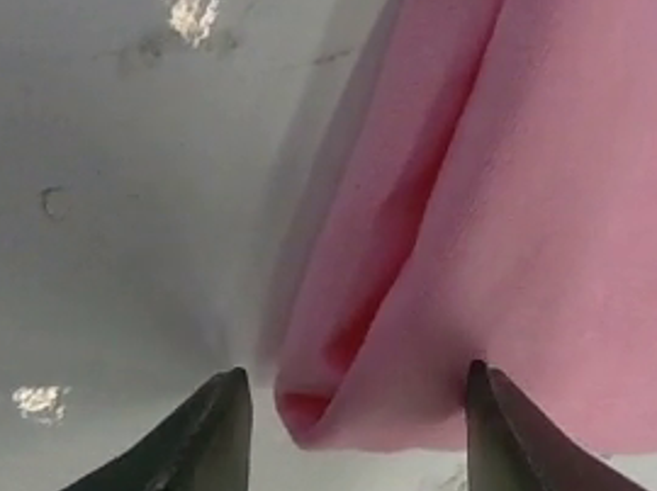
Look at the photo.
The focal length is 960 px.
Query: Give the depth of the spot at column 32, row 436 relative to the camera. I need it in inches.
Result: about 5.8 in
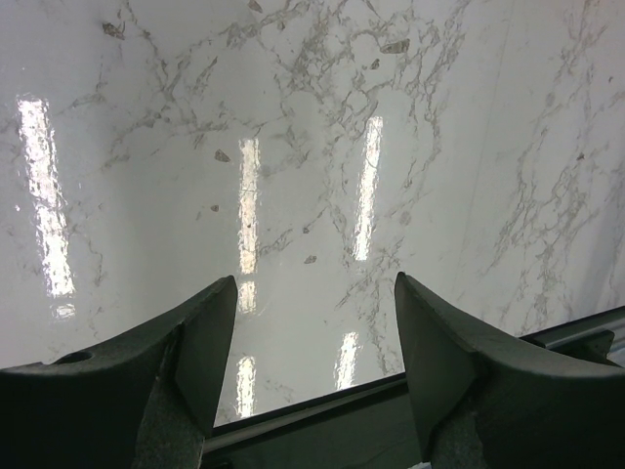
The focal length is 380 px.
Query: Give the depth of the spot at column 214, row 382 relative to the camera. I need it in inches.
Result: about 4.6 in
